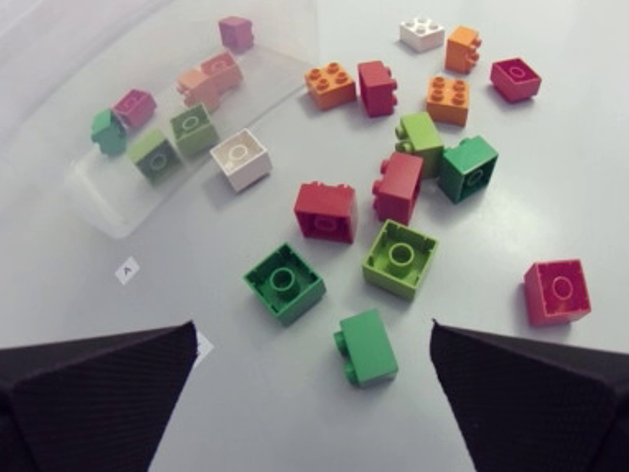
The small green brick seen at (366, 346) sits 6.4 in from the camera.
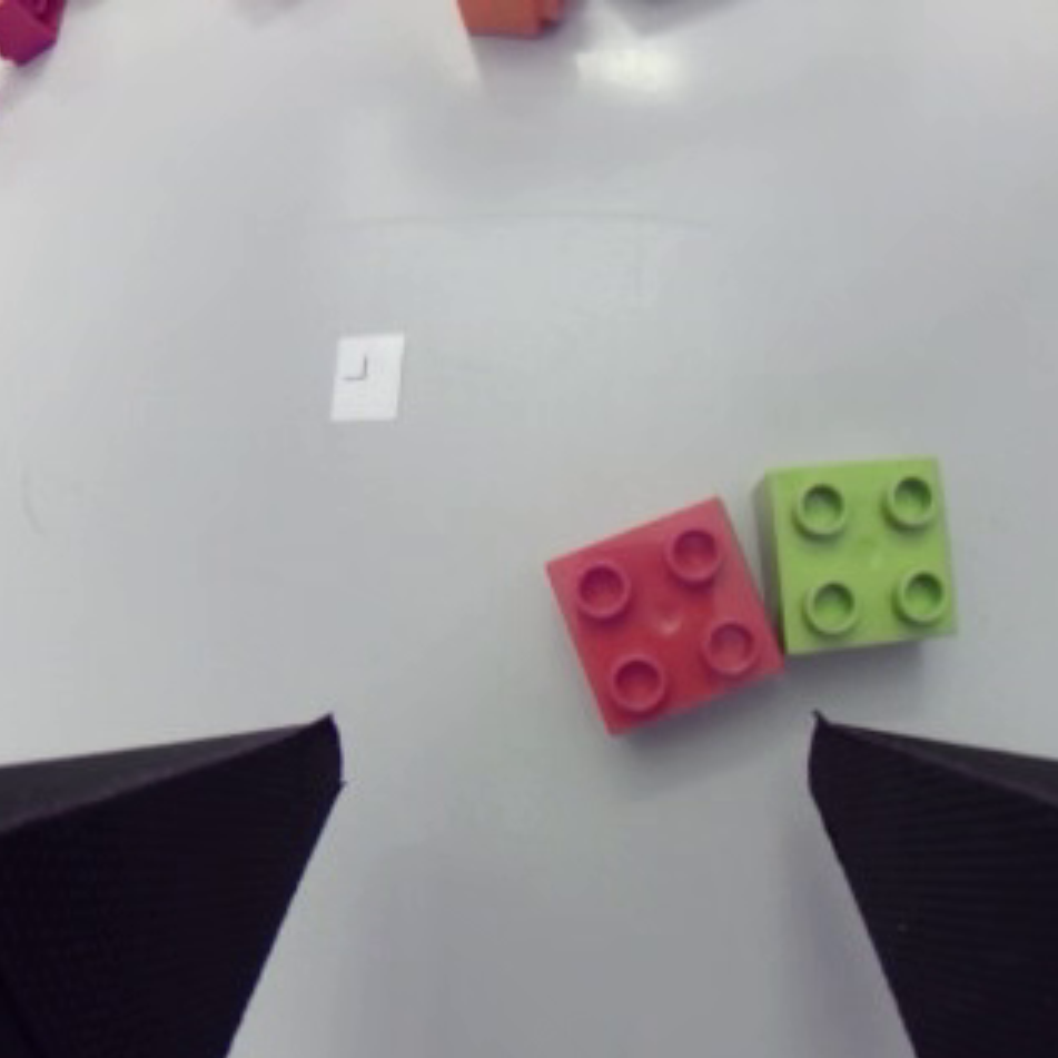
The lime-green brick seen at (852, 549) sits 4.7 in from the camera.
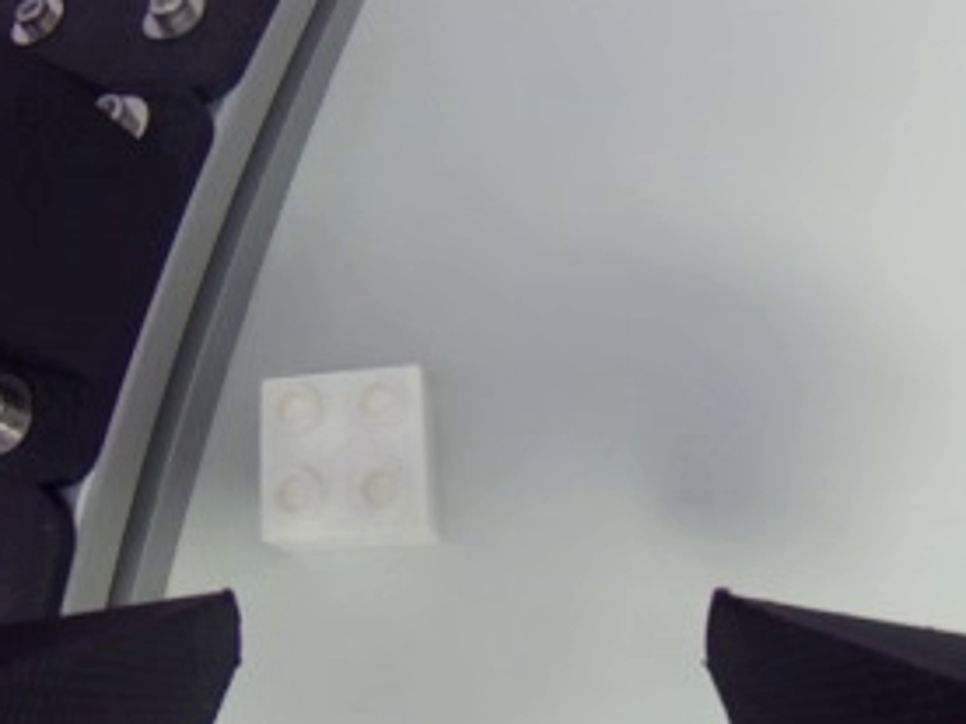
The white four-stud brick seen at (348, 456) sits 5.7 in from the camera.
